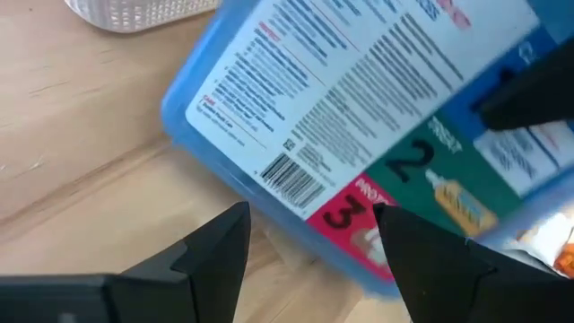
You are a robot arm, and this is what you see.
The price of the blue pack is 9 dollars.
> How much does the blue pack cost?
The blue pack costs 9 dollars.
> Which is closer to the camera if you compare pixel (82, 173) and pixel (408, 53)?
Pixel (408, 53).
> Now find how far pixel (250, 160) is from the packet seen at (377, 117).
0.057 meters.
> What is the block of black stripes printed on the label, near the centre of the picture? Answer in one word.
Barcode
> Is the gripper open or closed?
The gripper is open.
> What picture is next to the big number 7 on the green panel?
The number is 2, beside a bottle.
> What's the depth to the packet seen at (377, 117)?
0.111 meters.
